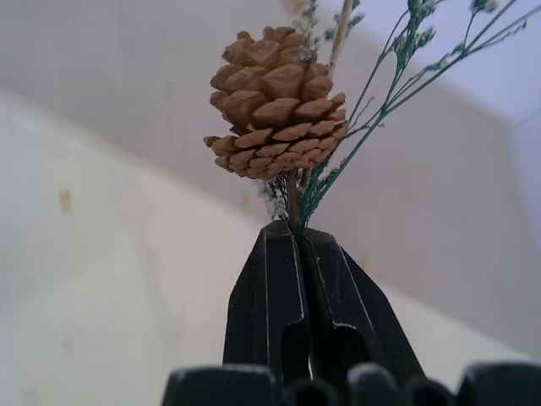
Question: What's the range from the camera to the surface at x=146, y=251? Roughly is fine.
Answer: 0.24 m

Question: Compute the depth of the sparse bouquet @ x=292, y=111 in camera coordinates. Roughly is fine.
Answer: 0.08 m

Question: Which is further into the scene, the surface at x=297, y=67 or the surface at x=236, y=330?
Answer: the surface at x=297, y=67

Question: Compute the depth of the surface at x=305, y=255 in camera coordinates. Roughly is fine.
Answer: 0.08 m

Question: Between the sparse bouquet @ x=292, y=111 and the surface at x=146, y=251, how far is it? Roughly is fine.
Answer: 0.19 m

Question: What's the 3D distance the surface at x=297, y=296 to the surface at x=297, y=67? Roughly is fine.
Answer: 0.06 m

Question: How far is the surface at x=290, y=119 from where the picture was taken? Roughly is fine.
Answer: 0.08 m

